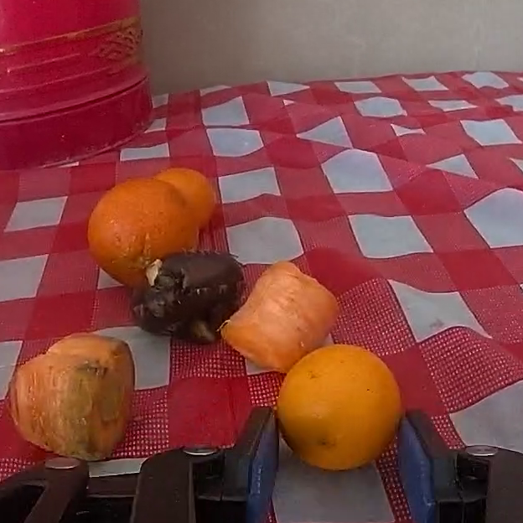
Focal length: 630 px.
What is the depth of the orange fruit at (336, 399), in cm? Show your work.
Real size: about 3.0 cm
Edges: (326, 346), (350, 467)
Size in the image = sqrt((350 - 326)^2 + (467 - 346)^2) = 123 px
Distance = focal length * real size / size in the image = 630 * 3.0 / 123 = 15.4 cm
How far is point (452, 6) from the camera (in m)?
0.522
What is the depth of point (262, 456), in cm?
11.8
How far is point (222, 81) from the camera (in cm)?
50.6
